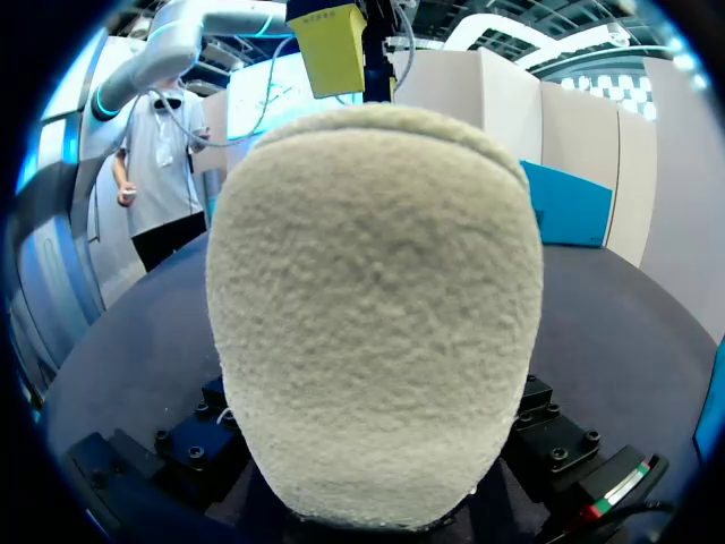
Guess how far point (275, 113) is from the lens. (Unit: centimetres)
133.5 centimetres
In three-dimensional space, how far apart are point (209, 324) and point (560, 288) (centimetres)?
37.4 centimetres
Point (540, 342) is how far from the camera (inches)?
6.0 inches
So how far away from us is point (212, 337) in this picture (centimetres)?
16.0 centimetres
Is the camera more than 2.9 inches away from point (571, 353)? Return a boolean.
True
